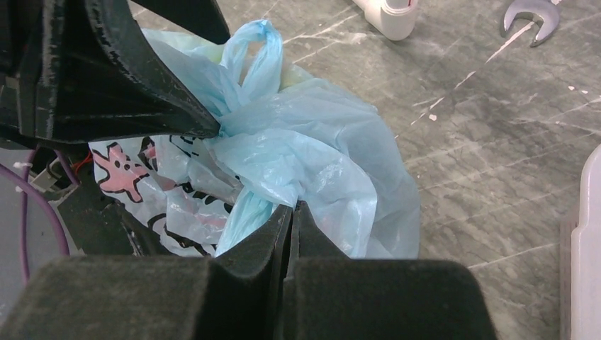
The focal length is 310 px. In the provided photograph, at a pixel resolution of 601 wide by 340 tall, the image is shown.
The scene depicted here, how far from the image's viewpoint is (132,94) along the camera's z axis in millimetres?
134

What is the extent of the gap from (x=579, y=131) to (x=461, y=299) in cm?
33.0

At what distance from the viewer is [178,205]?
19.4 centimetres

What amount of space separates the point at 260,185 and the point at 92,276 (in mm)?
112

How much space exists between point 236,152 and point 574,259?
0.616 feet

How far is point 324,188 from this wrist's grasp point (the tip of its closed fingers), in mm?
18

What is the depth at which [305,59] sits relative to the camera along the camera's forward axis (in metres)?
0.343

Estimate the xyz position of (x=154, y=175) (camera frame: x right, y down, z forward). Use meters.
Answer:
(-0.102, 0.004, 0.205)

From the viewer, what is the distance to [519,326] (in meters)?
0.246

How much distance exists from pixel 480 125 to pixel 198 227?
0.858 feet

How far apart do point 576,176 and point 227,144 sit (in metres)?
0.291

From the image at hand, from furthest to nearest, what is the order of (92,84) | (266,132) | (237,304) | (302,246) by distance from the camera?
1. (266,132)
2. (92,84)
3. (302,246)
4. (237,304)

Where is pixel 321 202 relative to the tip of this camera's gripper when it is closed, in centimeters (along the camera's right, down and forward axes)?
(1.3, -0.2, 0.4)

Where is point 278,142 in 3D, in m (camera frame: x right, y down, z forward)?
(-0.014, -0.013, 0.153)

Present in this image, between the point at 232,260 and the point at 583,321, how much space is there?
18.5 cm

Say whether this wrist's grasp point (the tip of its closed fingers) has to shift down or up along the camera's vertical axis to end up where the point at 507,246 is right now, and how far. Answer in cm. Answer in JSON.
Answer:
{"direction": "down", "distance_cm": 4.8}

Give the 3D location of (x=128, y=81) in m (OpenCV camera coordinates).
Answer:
(-0.073, -0.036, 0.126)

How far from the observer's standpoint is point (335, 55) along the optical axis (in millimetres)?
337

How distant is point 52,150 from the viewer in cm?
37.9

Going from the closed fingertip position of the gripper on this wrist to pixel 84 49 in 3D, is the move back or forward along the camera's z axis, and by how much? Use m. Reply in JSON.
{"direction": "back", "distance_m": 0.044}

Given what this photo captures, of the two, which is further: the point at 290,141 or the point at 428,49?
the point at 428,49

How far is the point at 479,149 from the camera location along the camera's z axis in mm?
283

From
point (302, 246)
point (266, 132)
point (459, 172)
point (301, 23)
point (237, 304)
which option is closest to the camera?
point (237, 304)

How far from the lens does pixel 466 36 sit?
30.9 cm

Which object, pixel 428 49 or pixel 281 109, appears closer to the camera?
pixel 281 109

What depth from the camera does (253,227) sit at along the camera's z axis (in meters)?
0.156
